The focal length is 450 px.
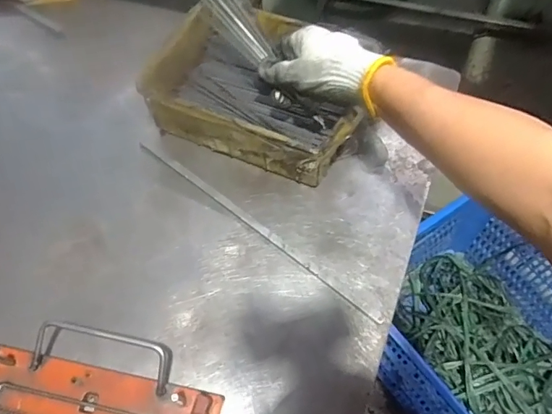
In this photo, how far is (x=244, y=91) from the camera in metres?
0.558

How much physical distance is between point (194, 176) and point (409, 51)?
4.600 ft

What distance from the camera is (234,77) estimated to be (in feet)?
1.872

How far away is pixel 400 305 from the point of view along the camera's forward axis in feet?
3.820

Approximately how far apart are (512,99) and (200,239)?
4.538 ft

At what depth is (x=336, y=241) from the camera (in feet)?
1.649

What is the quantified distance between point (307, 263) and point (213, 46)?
312 mm

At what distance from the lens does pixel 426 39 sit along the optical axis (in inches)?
64.79

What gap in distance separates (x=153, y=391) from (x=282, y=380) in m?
0.122

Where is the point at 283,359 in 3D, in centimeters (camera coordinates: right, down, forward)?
(0.6, 15.0, 43.6)

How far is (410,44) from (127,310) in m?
1.548

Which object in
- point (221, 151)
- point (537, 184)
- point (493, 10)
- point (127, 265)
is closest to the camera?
point (537, 184)

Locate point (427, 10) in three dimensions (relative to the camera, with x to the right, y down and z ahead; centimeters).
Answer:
(50.1, -64.9, 156.5)

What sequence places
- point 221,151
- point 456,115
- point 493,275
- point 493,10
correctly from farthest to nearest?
1. point 493,10
2. point 493,275
3. point 221,151
4. point 456,115

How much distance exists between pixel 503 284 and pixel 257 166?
2.775ft

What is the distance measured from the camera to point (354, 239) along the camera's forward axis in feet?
1.650

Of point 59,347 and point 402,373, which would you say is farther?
point 402,373

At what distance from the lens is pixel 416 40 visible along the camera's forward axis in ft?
5.472

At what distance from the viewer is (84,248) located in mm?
497

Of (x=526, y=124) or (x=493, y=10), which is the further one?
(x=493, y=10)

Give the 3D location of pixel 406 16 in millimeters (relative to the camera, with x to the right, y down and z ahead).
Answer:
(452, -658, 1633)

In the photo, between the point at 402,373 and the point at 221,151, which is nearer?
the point at 221,151

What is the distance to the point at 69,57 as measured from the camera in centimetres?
67.4
